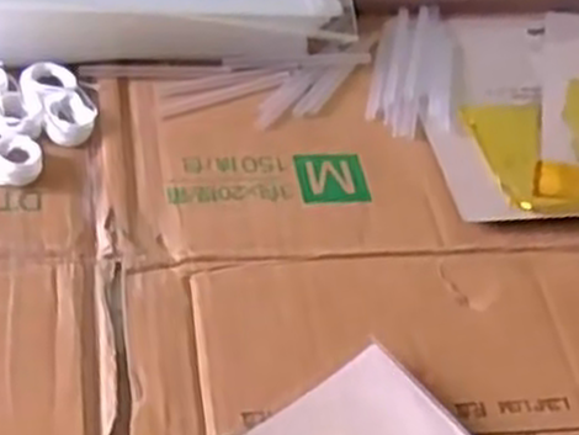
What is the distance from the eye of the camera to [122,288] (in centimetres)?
42.5

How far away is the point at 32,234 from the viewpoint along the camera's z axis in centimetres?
43.8

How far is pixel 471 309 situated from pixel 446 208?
5.7 centimetres

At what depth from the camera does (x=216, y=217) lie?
457mm

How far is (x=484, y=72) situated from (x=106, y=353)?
274 mm

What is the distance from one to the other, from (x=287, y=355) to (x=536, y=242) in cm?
13.7

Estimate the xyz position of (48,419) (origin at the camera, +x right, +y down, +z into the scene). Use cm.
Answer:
(-9.4, 7.9, 37.9)

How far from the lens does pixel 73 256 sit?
1.419 feet

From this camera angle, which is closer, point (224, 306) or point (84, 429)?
point (84, 429)

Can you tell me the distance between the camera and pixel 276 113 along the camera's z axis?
1.682 feet

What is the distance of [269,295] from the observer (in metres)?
0.43

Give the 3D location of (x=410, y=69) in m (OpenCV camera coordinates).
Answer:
(0.066, -0.081, 0.543)

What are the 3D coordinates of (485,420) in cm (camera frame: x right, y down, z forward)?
(7.9, 8.2, 41.0)

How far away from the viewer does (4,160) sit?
455mm

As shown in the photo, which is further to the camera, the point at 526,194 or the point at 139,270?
the point at 526,194

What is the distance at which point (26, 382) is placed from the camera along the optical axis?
0.39 metres

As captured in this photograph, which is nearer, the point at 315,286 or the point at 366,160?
the point at 315,286

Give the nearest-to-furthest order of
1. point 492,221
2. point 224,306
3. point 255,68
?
point 224,306 < point 492,221 < point 255,68

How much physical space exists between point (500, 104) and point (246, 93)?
134 mm

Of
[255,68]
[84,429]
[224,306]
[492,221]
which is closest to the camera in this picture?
[84,429]

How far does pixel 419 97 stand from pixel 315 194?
9.2cm

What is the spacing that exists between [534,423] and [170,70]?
0.26 metres

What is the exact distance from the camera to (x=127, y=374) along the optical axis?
40.0cm
